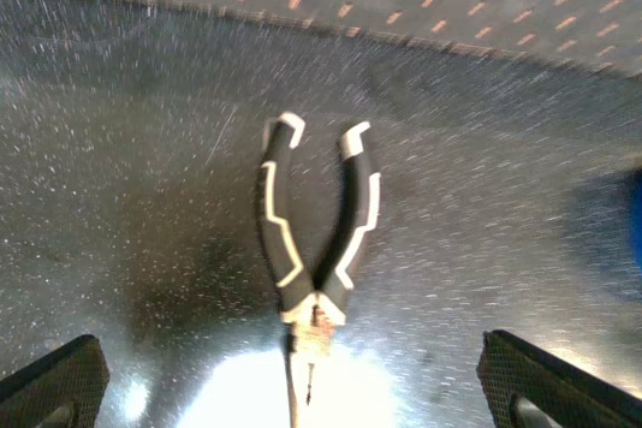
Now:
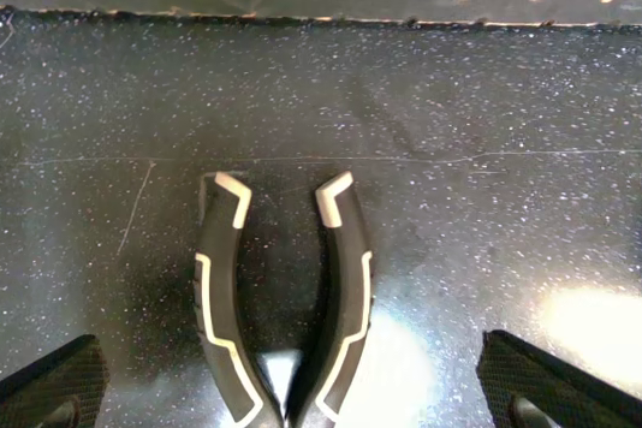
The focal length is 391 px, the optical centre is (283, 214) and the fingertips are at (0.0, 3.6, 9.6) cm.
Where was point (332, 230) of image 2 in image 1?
[353, 158]
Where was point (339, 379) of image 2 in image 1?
[356, 256]
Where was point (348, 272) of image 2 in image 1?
[361, 184]
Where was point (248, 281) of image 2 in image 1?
[292, 194]
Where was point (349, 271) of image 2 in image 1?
[362, 184]
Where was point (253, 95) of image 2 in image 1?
[304, 72]
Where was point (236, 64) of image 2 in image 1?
[295, 52]
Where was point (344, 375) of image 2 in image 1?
[359, 255]
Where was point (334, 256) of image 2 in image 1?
[353, 176]
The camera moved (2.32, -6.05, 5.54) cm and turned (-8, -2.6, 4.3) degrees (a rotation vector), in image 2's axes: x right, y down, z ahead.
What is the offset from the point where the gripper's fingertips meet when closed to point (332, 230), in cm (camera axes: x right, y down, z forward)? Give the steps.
Match in image 1: (353, 158)
Lens distortion: small
Without the rotation = (353, 158) rotated by (8, 2.6, -4.3) degrees = (367, 94)
Shift in y = 94 - 230 = -136 px
Pixels from centre = 94 - 214 = -120 px
Depth = (focal length * move down - pixels from centre * move ahead) / shift = (391 * (-6.05) - (-120) * 5.54) / (-136) = (-2365.55 - (-664.8)) / (-136) = -1700.75 / (-136) = 12.5 cm
Right of the camera = (x - centre x) * depth / focal length = (332 - 283) * 12.5 / 391 = 1.6 cm
Down from the camera = (y - centre y) * depth / focal length = (230 - 214) * 12.5 / 391 = 0.5 cm
From the fingertips = (right, down, depth) - fingertips = (1.6, 0.5, 12.5) - (0.0, 3.6, 9.6) = (1.6, -3.1, 2.9) cm
Would the fingertips close on that exact spot? no
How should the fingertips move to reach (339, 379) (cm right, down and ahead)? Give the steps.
Match in image 1: (356, 256)
Lens distortion: small
Without the rotation = (356, 256) rotated by (8, 2.6, -4.3) degrees = (375, 195)
Shift in y = 195 - 379 = -184 px
Pixels from centre = 195 - 214 = -19 px
Depth = (focal length * move down - pixels from centre * move ahead) / shift = (391 * (-6.05) - (-19) * 5.54) / (-184) = (-2365.55 - (-105.26)) / (-184) = -2260.29 / (-184) = 12.3 cm
Right of the camera = (x - centre x) * depth / focal length = (339 - 283) * 12.3 / 391 = 1.8 cm
Down from the camera = (y - centre y) * depth / focal length = (379 - 214) * 12.3 / 391 = 5.2 cm
From the fingertips = (right, down, depth) - fingertips = (1.8, 5.2, 12.3) - (0.0, 3.6, 9.6) = (1.8, 1.6, 2.7) cm
Would the fingertips close on that exact spot? no
